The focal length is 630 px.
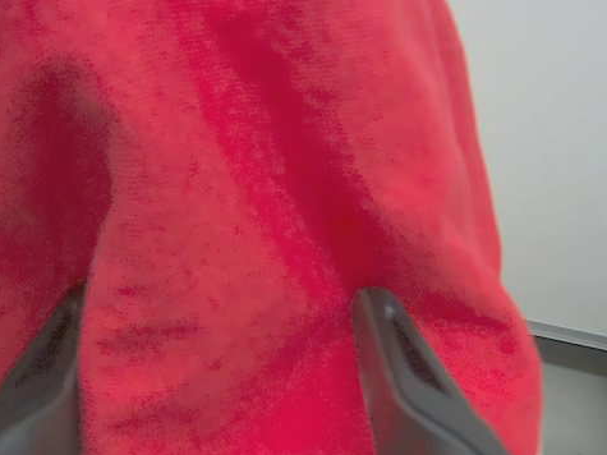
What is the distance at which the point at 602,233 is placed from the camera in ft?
2.185

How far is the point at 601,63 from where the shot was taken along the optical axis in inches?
22.64

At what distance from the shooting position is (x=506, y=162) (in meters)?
0.646

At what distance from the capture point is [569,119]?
609 mm

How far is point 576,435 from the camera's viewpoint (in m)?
0.714

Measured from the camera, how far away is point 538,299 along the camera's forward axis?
2.392 ft

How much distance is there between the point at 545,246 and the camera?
2.256 feet

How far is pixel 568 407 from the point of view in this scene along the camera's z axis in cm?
74.7
